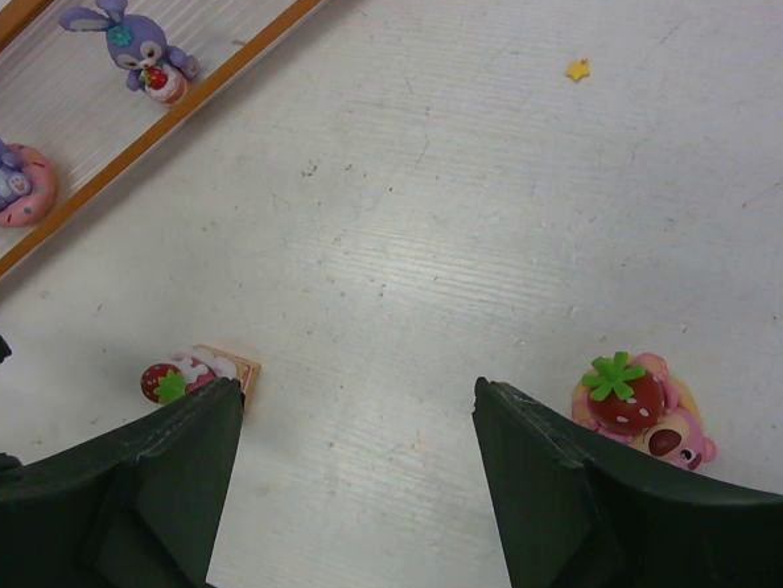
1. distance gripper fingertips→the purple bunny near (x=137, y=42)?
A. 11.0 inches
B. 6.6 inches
A
